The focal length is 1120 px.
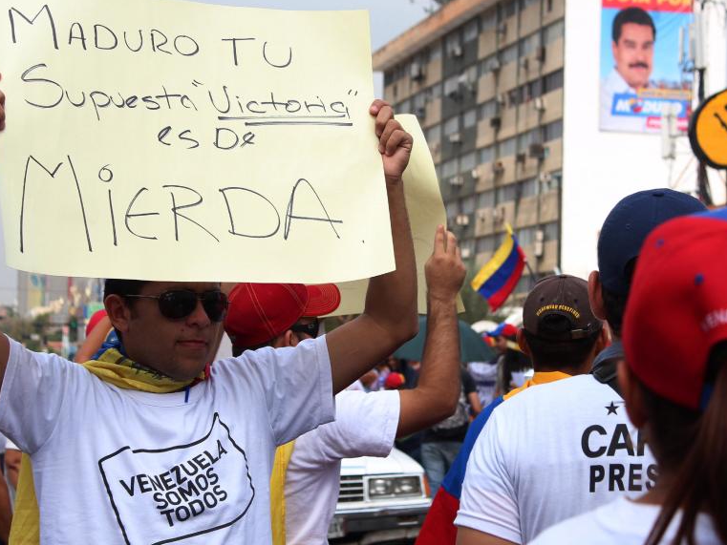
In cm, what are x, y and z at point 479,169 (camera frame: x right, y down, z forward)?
(694, -619, 6673)

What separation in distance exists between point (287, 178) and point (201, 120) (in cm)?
24

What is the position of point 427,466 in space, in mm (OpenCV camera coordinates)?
(563, 1703, 9807)

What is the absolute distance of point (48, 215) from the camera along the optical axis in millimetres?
2466

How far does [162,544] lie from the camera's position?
7.89ft

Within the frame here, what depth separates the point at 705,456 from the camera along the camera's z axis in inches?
52.4

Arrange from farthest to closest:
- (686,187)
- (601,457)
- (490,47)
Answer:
(490,47), (686,187), (601,457)

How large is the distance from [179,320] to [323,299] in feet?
3.31

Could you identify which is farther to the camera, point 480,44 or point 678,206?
point 480,44

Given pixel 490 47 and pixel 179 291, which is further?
pixel 490 47

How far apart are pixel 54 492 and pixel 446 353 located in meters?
1.10

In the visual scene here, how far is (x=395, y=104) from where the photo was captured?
7790 centimetres

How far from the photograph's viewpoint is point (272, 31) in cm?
279

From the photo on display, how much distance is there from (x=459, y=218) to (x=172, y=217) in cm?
6556

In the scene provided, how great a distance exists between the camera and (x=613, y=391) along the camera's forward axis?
2454mm

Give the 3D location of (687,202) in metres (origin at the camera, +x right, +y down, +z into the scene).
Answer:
(0.73, -0.16, 2.51)

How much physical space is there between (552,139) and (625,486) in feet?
201

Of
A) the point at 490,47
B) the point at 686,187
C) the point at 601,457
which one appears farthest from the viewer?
the point at 490,47

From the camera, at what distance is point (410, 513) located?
316 inches

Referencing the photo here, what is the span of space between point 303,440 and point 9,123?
1248 mm

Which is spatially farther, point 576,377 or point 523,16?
point 523,16

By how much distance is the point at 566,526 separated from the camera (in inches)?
57.7

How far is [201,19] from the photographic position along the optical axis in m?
2.74
